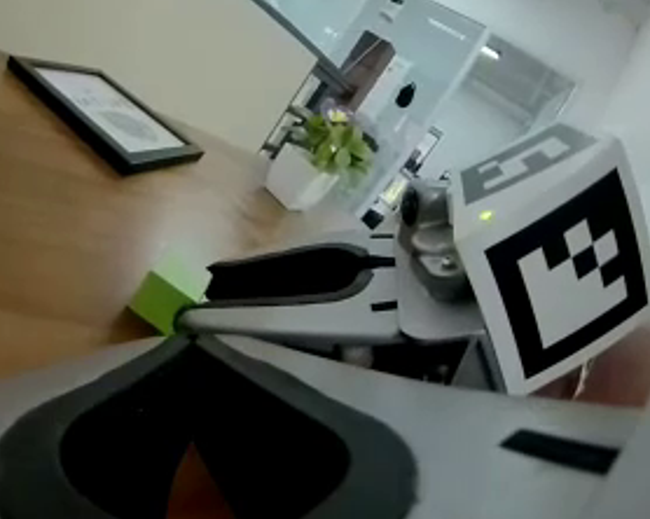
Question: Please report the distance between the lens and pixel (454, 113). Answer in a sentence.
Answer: The camera is 3.50 meters from pixel (454, 113).

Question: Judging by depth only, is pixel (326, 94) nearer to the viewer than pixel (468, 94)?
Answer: Yes

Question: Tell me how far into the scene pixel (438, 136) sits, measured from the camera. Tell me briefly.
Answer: Around 3.57 meters.

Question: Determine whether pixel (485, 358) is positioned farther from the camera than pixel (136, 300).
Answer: No

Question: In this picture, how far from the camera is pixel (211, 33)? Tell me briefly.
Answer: 0.60 meters, roughly.

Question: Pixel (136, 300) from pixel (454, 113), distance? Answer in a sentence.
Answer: They're about 3.90 meters apart.

